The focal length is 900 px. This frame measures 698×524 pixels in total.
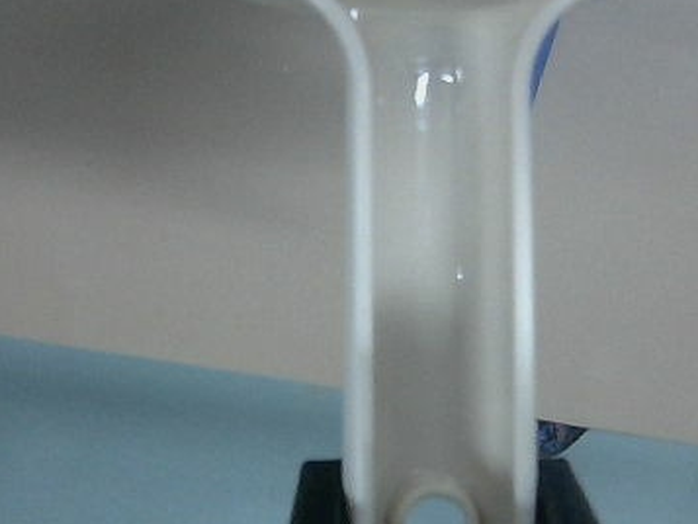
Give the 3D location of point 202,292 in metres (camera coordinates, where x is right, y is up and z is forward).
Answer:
(-0.070, -0.015, 0.435)

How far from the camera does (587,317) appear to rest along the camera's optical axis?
460 mm

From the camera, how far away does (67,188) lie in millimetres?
411

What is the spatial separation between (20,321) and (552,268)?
259mm

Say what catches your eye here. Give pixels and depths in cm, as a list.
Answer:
- off-white dustpan (446, 243): 16.1 cm

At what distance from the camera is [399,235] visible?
160 millimetres

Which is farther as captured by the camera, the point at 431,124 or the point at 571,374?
the point at 571,374

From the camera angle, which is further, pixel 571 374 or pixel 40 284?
pixel 571 374

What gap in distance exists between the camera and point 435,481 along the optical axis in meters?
0.151

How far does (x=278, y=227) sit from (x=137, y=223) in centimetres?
6.4

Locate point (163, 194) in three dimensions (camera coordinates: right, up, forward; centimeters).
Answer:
(-8.4, 3.0, 41.6)

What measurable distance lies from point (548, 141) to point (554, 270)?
0.066m

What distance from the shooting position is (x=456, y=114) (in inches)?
6.49

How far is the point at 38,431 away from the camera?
1.361 metres

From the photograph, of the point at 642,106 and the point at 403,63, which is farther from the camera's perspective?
the point at 642,106

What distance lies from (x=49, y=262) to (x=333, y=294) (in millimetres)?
133

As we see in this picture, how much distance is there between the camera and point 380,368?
154 millimetres

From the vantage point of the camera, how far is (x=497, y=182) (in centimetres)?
15.9
